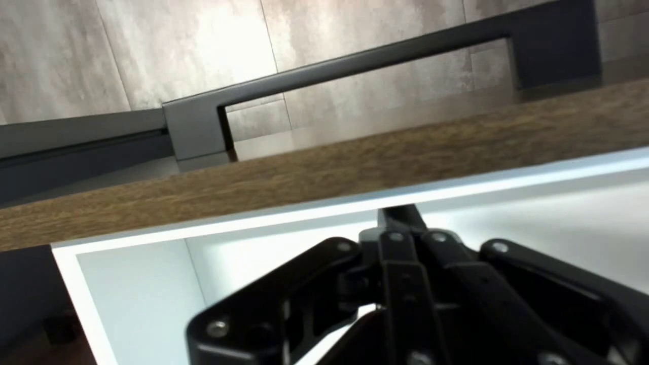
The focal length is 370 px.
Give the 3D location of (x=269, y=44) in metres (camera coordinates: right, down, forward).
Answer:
(-0.150, -0.360, 0.961)

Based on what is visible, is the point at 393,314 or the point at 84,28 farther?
the point at 84,28

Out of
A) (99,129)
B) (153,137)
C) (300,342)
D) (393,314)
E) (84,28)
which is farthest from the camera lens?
(84,28)

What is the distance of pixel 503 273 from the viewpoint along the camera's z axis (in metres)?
0.11

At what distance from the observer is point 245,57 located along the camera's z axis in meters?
0.98

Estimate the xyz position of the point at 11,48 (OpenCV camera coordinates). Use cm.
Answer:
(-95.9, -41.3, 113.3)

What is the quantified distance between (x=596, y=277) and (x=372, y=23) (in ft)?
2.92

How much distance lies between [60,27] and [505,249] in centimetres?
135.4

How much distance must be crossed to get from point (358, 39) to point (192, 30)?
448mm

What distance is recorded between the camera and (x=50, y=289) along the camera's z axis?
0.64 m

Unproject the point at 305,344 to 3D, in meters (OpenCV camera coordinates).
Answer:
(-0.006, 0.046, 0.107)

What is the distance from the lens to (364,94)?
3.084 ft

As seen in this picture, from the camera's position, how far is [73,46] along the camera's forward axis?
1.09 metres

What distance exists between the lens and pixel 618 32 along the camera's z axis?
2.603 ft

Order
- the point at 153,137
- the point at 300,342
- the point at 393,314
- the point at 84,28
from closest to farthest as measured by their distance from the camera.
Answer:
the point at 393,314 < the point at 300,342 < the point at 153,137 < the point at 84,28

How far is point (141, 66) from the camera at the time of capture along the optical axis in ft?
3.46

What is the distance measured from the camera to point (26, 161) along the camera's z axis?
63.3cm

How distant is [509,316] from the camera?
83mm

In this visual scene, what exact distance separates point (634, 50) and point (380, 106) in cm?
54.9

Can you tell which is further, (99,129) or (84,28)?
(84,28)

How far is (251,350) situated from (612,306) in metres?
0.09

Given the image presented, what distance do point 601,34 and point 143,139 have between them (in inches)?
41.86

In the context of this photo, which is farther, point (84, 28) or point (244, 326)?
point (84, 28)
